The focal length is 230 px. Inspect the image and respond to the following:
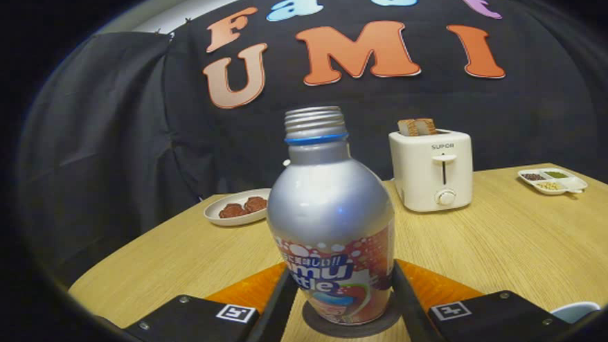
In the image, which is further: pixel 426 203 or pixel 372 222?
pixel 426 203

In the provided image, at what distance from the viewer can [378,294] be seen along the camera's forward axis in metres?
0.112

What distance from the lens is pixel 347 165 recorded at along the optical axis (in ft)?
0.339

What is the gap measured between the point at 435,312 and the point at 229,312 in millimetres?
83

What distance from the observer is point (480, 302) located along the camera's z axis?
0.182 ft

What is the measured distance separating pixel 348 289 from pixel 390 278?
0.113 ft

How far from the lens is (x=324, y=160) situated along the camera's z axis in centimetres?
10.1

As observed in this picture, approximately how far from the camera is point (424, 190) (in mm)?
318

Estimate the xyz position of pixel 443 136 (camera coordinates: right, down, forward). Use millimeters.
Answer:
(207, -65, 292)

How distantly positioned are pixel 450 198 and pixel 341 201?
0.295 m

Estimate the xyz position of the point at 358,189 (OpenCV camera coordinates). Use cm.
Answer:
(2.4, 0.9, 9.7)

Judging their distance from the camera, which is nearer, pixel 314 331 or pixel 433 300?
pixel 433 300

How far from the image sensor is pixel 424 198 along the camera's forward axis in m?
0.320

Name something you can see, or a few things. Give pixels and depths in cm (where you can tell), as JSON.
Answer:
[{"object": "colourful label", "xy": [341, 279], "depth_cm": 10.0}, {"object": "dark round coaster", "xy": [347, 331]}, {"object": "small divided dish", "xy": [551, 181]}]

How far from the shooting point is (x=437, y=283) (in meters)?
0.088

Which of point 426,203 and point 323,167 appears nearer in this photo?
point 323,167

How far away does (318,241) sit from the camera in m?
0.093

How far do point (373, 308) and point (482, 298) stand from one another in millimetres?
78
